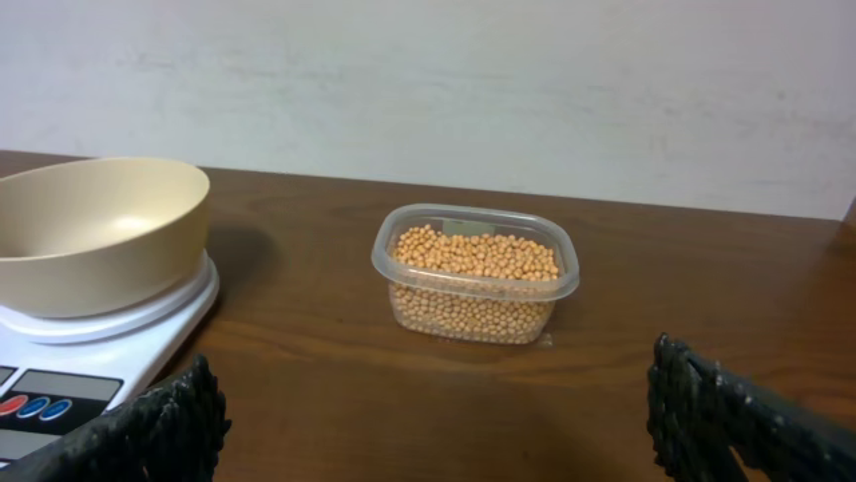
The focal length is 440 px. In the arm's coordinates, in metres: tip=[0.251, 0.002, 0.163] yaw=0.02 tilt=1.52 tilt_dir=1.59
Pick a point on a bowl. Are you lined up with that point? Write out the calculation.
Bowl: at (104, 216)
Spot straight below the gripper: below the image
Gap right in the image ≈ -0.281 m
Gap up in the image ≈ 0.278 m
Image right, in the arm's axes = (cos(yaw), sin(yaw)) = (cos(0.02), sin(0.02)) = (1.000, 0.020)
Image up, in the arm's axes = (-sin(yaw), cos(yaw)) = (-0.020, 1.000)
Move = gap right × image right + gap up × image up = -0.281 × (1.000, 0.020) + 0.278 × (-0.020, 1.000) = (-0.287, 0.272) m
Goal = tip + move = (0.251, 0.002) + (-0.287, 0.272) = (-0.036, 0.274) m
Length of the move = √((-0.287)² + 0.272²) = 0.395 m
Lined up (within 0.02 m)? 0.395 ≥ 0.02, so no
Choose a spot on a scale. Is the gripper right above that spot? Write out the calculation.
Scale: at (78, 363)
Spot straight below the gripper: below the image
Gap right in the image ≈ -0.220 m
Gap up in the image ≈ 0.142 m
Image right, in the arm's axes = (cos(yaw), sin(yaw)) = (cos(0.02), sin(0.02)) = (1.000, 0.020)
Image up, in the arm's axes = (-sin(yaw), cos(yaw)) = (-0.020, 1.000)
Move = gap right × image right + gap up × image up = -0.220 × (1.000, 0.020) + 0.142 × (-0.020, 1.000) = (-0.223, 0.138) m
Goal = tip + move = (0.251, 0.002) + (-0.223, 0.138) = (0.028, 0.140) m
Length of the move = √((-0.223)² + 0.138²) = 0.262 m
Lined up (within 0.02 m)? 0.262 ≥ 0.02, so no
